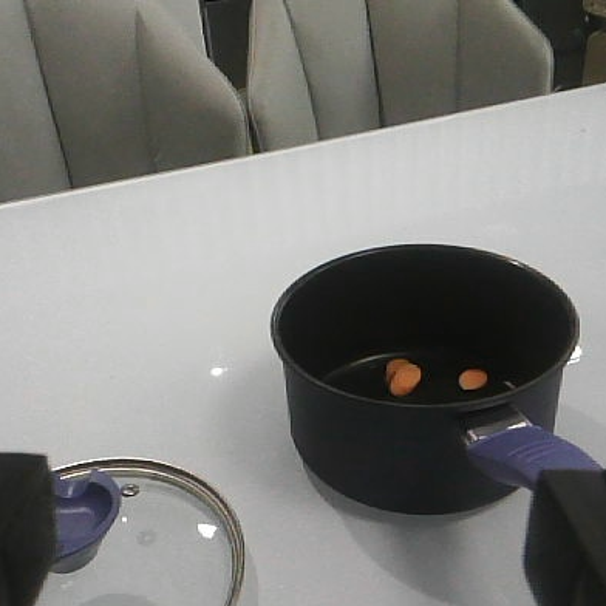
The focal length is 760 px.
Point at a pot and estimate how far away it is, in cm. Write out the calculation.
Position in the image: (444, 447)
Opposite edges: (288, 396), (566, 361)
Apparent size = √((566 - 288)² + (396 - 361)²) = 280 px
Physical size ≈ 14.7 cm
Depth = focal length × physical size / apparent size = 760 × 14.7 / 280 = 39.9 cm
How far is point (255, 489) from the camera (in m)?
0.448
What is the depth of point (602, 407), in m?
0.483
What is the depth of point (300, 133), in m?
1.143
